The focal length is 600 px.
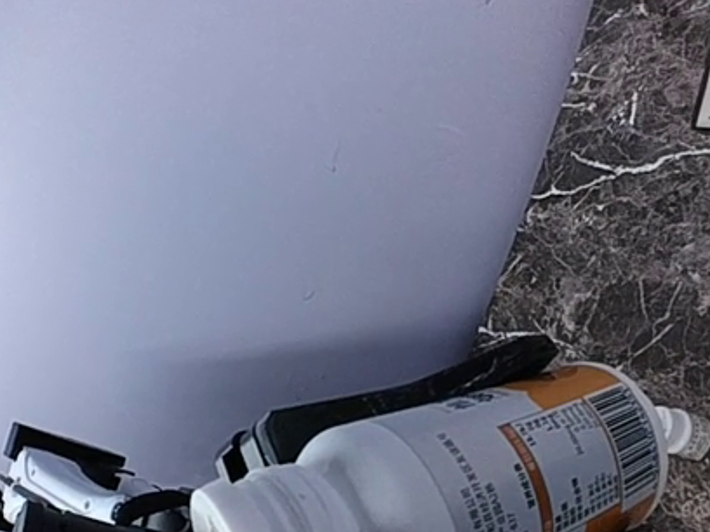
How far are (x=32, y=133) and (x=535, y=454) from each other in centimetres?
60.4

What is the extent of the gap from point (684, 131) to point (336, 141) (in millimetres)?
359

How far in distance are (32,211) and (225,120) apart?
0.226m

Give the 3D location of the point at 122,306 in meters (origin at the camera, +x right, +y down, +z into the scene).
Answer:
(-0.245, 0.041, 0.596)

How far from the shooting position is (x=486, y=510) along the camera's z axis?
0.317 feet

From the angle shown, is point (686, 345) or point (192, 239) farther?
point (192, 239)

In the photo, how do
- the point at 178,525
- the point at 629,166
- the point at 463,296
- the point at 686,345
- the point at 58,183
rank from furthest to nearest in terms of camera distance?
the point at 463,296
the point at 58,183
the point at 629,166
the point at 686,345
the point at 178,525

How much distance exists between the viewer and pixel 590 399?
12.6cm

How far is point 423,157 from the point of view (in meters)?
0.676

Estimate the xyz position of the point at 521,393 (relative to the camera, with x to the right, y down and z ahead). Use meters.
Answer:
(0.037, 0.027, 0.125)

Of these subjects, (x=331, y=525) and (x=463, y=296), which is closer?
(x=331, y=525)

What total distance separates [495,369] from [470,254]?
570 millimetres

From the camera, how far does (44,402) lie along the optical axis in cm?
57.7

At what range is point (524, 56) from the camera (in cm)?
70.3

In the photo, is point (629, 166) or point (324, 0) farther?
point (324, 0)

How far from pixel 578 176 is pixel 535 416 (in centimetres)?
52.5

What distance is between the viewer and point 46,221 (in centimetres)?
56.4

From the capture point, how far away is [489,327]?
641 mm

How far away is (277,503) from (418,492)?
0.024 meters

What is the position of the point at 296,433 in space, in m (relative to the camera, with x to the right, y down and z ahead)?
(-0.015, 0.045, 0.154)

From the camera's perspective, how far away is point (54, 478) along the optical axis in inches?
14.82

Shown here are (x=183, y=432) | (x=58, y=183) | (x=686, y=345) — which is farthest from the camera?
(x=183, y=432)

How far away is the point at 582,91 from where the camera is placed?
0.632 m
